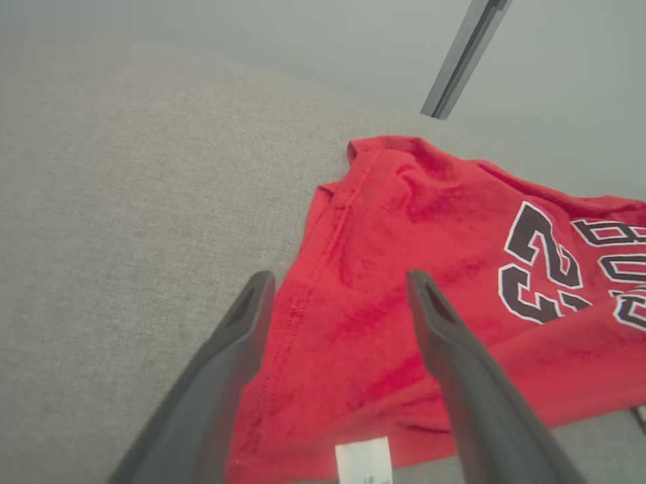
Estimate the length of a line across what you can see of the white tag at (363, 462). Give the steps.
True span ≈ 2.5 cm
Edges: (337, 466), (390, 459)
Apparent span = √((390 − 337)² + (466 − 459)²) = 53 px
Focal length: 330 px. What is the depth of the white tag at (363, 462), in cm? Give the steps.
Depth = focal length × true span ÷ apparent span = 330 × 2.5 ÷ 53 = 15.6 cm
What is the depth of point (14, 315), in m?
0.145
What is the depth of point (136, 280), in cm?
17.0
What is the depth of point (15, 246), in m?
0.164
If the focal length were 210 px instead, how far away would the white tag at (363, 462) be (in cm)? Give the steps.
Depth = focal length × true span ÷ apparent span = 210 × 2.5 ÷ 53 = 9.9 cm
